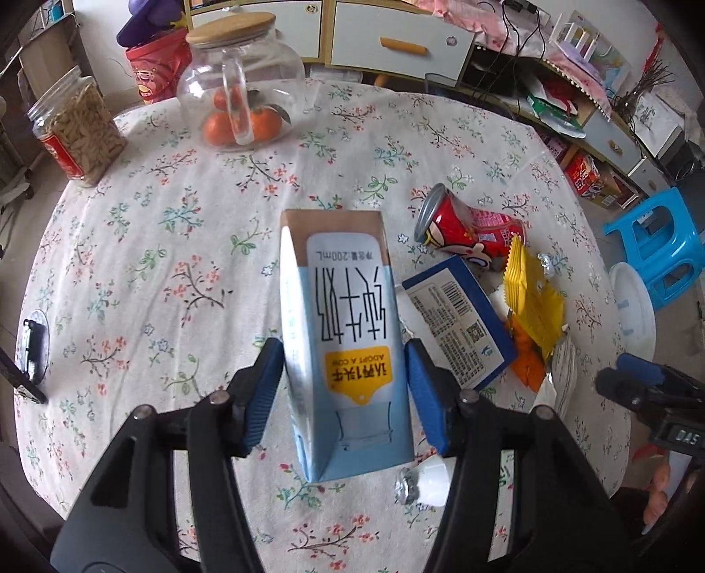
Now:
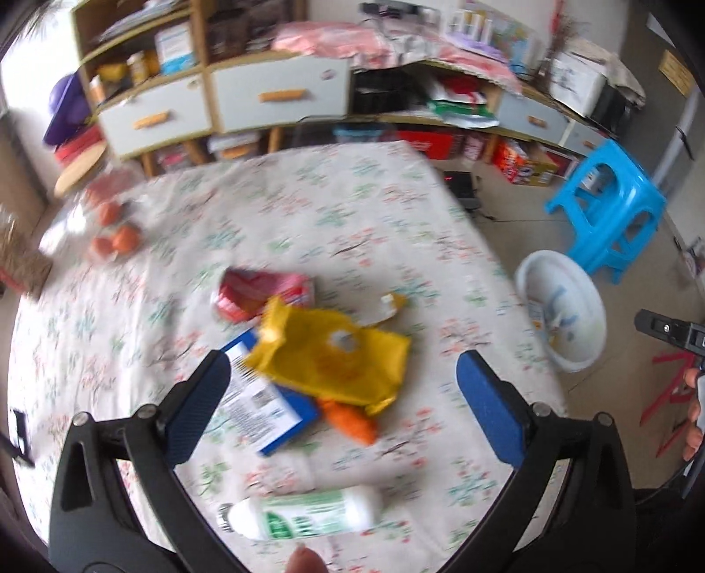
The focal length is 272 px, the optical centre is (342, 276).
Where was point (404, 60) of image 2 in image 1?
[521, 52]
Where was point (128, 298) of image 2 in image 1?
[265, 189]
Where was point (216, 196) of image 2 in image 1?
[375, 113]
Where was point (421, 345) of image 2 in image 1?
[565, 310]
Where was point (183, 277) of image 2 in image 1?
[351, 181]
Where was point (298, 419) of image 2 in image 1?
[501, 359]
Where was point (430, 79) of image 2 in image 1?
[532, 75]
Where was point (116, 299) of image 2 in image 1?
[243, 189]
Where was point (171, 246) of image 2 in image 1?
[329, 146]
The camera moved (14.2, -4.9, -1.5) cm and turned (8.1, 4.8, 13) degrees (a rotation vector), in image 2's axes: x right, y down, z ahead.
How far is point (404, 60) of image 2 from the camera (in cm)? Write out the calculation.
In image 1: (521, 52)
Lens distortion: too large to triangulate
Estimated depth: about 56.0 cm
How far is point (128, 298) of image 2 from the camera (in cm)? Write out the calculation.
In image 1: (265, 189)
Lens distortion: too large to triangulate
Estimated depth: about 23.1 cm
